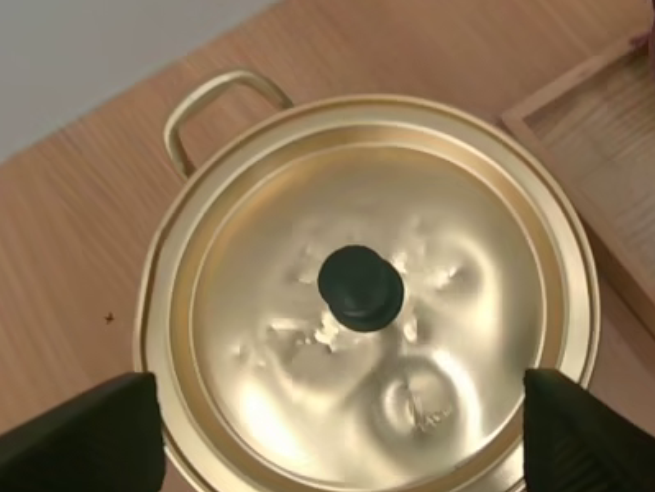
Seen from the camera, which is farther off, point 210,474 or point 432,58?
Point 432,58.
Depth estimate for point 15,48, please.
39.7 centimetres.
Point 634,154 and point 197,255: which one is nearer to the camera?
Point 197,255.
